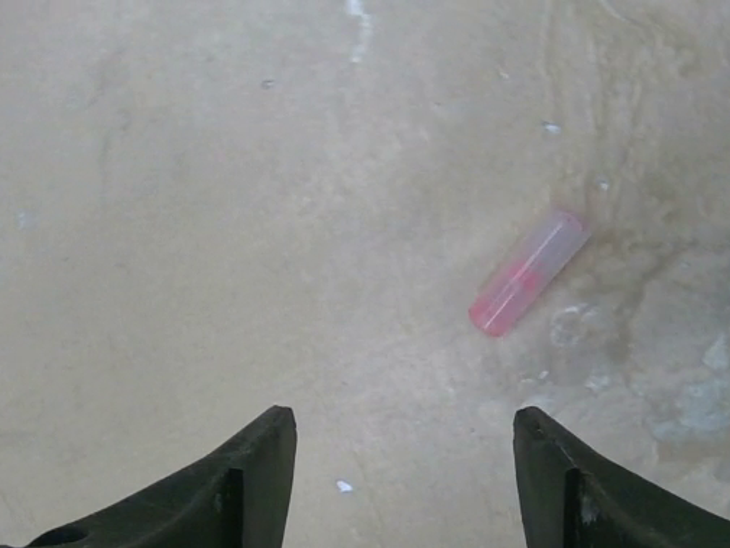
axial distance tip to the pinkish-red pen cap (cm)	5
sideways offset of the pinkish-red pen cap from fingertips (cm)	right: 3
